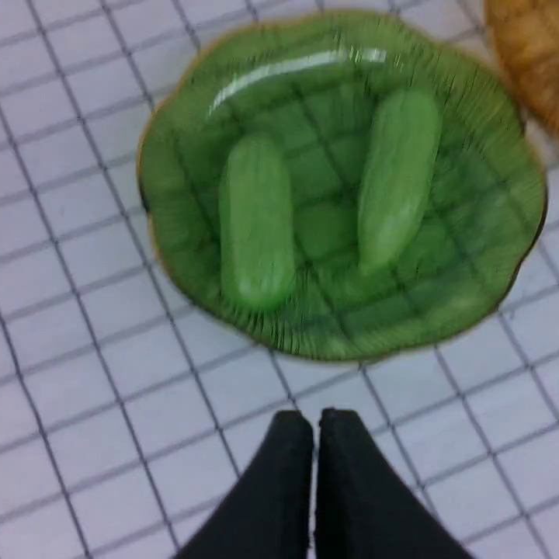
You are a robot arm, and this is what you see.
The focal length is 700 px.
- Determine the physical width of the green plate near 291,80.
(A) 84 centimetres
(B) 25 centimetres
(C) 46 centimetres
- B
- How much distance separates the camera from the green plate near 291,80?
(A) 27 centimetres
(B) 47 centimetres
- B
